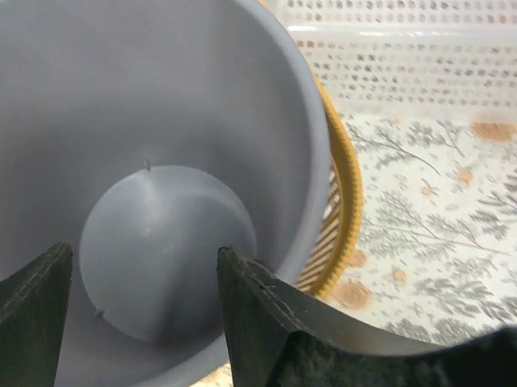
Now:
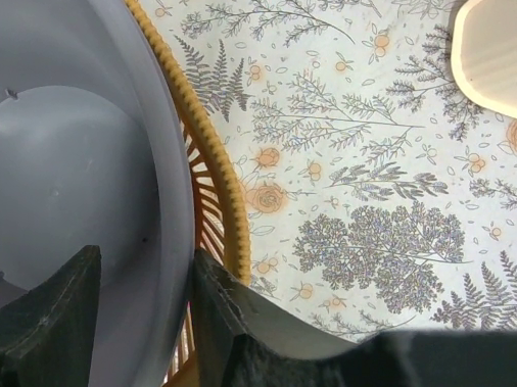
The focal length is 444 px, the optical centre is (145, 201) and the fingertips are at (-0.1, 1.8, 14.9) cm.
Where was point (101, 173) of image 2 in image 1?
[208, 241]
